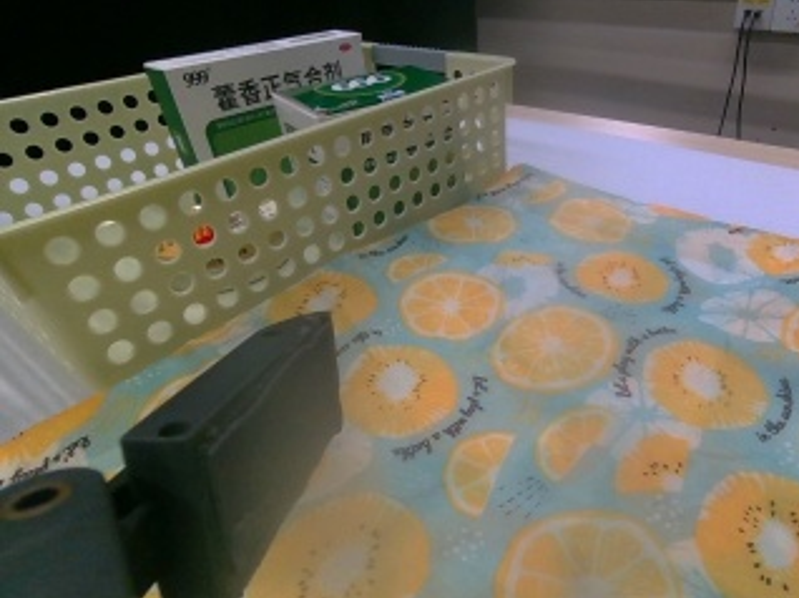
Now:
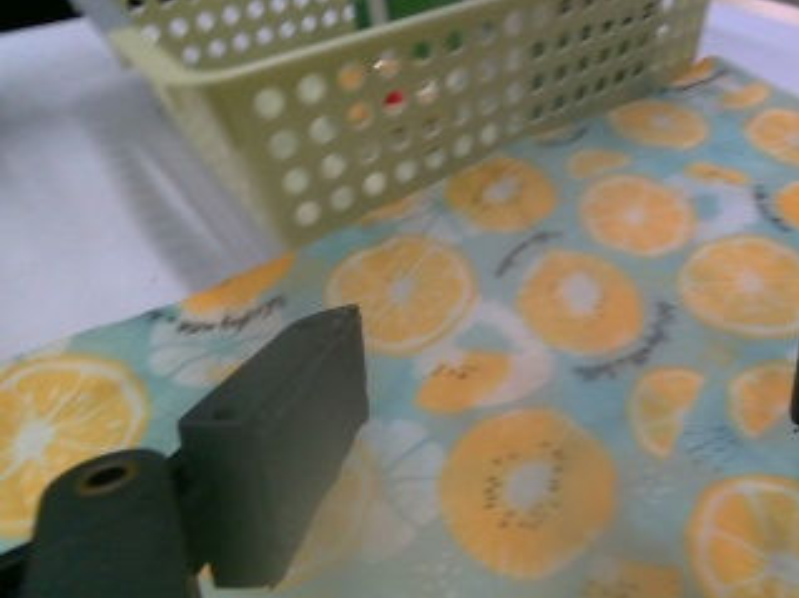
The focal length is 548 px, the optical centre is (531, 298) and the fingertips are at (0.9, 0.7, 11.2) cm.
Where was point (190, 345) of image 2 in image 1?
out of view
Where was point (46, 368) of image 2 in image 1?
out of view
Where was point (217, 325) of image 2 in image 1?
[7, 479]
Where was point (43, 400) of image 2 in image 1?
out of view
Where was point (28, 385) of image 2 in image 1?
out of view
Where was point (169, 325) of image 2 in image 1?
out of view
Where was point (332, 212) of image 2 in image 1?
[150, 346]
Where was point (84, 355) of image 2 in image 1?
out of view
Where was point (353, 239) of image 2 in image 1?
[170, 369]
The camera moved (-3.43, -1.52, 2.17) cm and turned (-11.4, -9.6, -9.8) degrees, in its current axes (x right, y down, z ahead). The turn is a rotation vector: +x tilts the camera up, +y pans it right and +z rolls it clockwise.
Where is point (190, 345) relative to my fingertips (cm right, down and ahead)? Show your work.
Match in image 1: out of view, so can't triangulate
Estimated depth ≈ 17.4 cm
Right of the camera = (x - centre x) · depth / focal length = (190 - 531) · 17.4 / 548 = -10.8 cm
Down from the camera = (y - centre y) · depth / focal length = (345 - 298) · 17.4 / 548 = 1.5 cm
Offset = (right, down, depth) - fingertips = (-10.8, 1.5, 17.4) - (0.9, 0.7, 11.2) = (-11.7, 0.8, 6.2) cm
If I closed now, would that point be between the fingertips? no
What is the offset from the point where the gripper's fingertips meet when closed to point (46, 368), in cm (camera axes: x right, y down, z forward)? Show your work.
Match in image 1: out of view, so can't triangulate
Estimated depth ≈ 15.9 cm
Right of the camera = (x - centre x) · depth / focal length = (46 - 531) · 15.9 / 548 = -14.1 cm
Down from the camera = (y - centre y) · depth / focal length = (368 - 298) · 15.9 / 548 = 2.0 cm
Offset = (right, down, depth) - fingertips = (-14.1, 2.0, 15.9) - (0.9, 0.7, 11.2) = (-15.0, 1.3, 4.7) cm
If I closed now, would that point be between the fingertips? no
